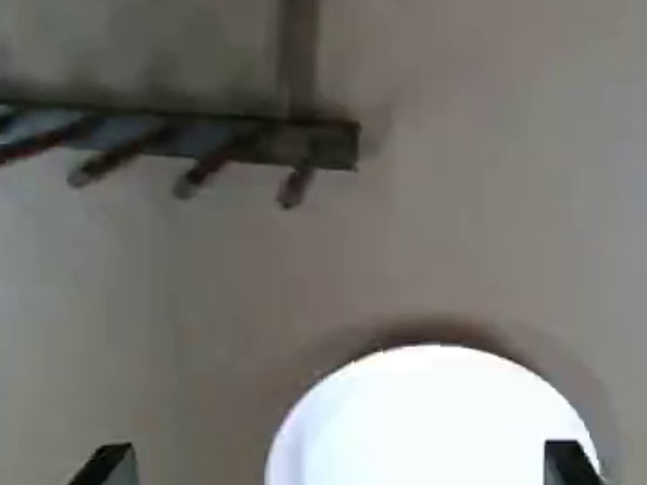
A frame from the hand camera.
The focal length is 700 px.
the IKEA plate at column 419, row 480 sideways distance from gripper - right: 3 cm
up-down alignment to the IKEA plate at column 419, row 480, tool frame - down: 13 cm
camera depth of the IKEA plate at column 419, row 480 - 40 cm
